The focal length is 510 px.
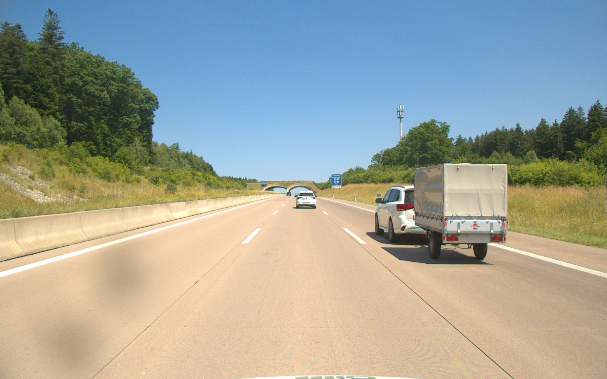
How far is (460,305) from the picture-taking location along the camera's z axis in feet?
22.4

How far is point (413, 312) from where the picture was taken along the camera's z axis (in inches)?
255

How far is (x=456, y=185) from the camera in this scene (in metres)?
10.2

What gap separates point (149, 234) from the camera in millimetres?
17258

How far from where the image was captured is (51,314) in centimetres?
622

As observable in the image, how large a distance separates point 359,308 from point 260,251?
6267 mm

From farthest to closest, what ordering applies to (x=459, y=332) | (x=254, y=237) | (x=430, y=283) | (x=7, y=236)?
(x=254, y=237) > (x=7, y=236) > (x=430, y=283) > (x=459, y=332)

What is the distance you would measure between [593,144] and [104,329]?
8017cm

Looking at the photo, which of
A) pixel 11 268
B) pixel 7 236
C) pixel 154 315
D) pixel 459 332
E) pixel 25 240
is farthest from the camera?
pixel 25 240

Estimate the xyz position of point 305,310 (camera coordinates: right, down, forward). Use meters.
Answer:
(-0.03, 1.52, 6.52)

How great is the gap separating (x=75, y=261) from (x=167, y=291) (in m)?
4.04

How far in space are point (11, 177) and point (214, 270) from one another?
211 feet

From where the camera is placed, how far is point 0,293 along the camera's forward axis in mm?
7508

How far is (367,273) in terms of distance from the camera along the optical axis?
9.42m

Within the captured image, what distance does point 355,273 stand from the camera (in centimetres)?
944

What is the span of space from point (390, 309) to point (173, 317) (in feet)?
8.81

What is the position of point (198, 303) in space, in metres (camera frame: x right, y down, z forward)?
(-1.48, 1.50, 6.82)

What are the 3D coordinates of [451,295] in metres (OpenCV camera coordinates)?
(2.09, 1.53, 7.45)

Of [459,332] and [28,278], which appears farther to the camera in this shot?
[28,278]

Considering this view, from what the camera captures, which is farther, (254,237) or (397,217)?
(254,237)

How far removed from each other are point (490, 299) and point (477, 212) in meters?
2.53

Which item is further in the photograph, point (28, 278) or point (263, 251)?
point (263, 251)

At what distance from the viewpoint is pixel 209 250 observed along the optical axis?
1278cm
